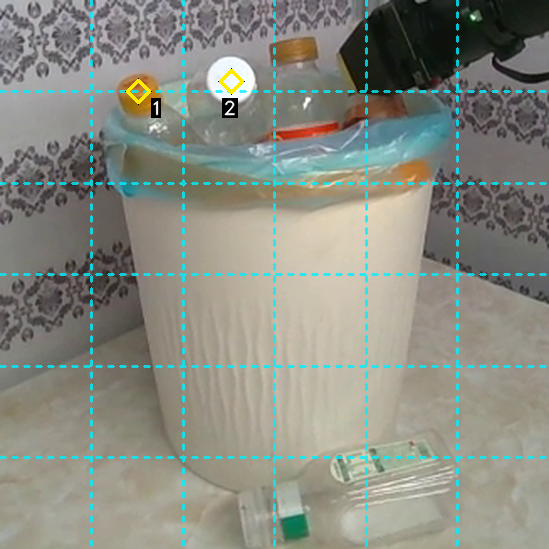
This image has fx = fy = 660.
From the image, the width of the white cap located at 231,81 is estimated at 3.3 cm.
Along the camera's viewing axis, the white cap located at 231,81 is 42.8 cm out.
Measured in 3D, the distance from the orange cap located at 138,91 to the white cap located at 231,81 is 8.6 cm.
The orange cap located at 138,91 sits 47.8 cm from the camera.
